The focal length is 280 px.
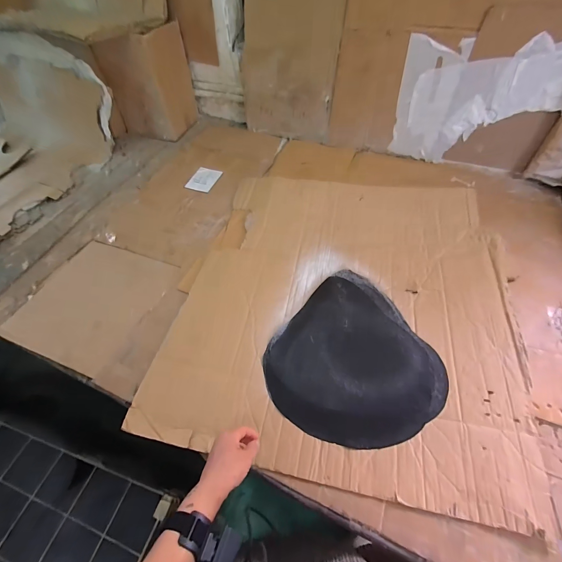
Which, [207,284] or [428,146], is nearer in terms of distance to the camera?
[207,284]

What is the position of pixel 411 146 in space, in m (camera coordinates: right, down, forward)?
(0.504, -0.521, 1.108)

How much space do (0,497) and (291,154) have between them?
1318mm

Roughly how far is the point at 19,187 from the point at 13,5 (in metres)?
1.032

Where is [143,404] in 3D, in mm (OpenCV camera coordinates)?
(-291, 262, 603)

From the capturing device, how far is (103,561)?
560 mm

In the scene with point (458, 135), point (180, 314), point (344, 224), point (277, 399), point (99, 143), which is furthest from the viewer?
point (99, 143)

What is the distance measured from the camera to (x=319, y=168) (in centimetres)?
110.4

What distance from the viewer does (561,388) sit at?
1.895 ft

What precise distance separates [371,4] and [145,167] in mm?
961

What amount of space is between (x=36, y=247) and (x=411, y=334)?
1.137 meters

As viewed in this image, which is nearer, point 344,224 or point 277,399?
point 277,399

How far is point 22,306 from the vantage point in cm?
81.2

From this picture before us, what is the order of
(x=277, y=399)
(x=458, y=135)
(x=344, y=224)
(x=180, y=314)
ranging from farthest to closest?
(x=458, y=135), (x=344, y=224), (x=180, y=314), (x=277, y=399)

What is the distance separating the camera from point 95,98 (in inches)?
43.57

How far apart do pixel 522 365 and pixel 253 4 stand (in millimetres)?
1382

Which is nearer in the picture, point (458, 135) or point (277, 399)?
point (277, 399)

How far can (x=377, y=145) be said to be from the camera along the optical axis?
3.765ft

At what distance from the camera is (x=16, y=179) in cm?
108.4

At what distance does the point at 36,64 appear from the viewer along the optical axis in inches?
43.94

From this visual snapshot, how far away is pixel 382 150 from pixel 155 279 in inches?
38.92

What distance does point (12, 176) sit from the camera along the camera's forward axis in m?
1.099

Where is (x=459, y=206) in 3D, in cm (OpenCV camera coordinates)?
(55.3, -23.1, 88.6)
